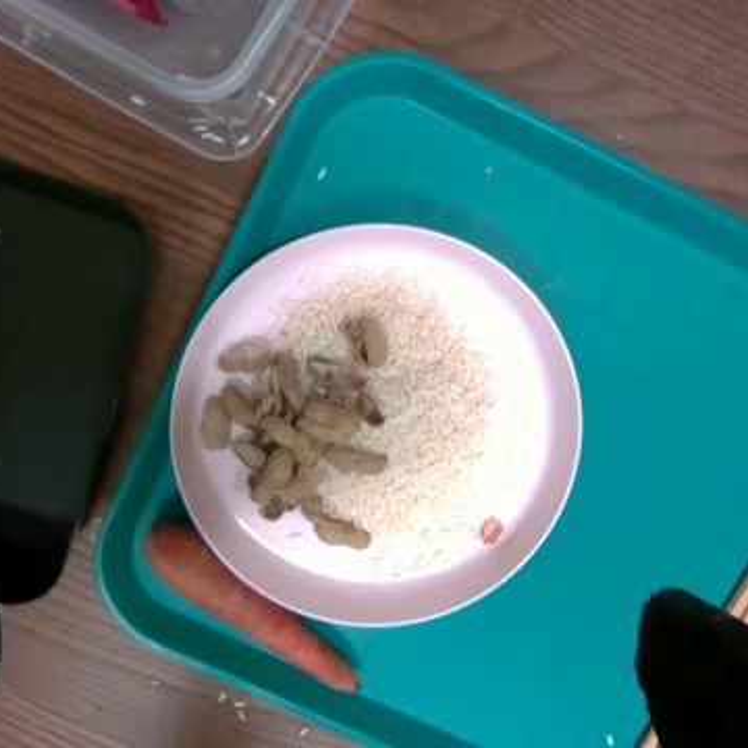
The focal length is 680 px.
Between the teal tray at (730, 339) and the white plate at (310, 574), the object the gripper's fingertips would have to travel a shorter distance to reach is the white plate.
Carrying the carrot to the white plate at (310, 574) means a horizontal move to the right in the frame.
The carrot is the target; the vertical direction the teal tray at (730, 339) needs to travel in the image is down.
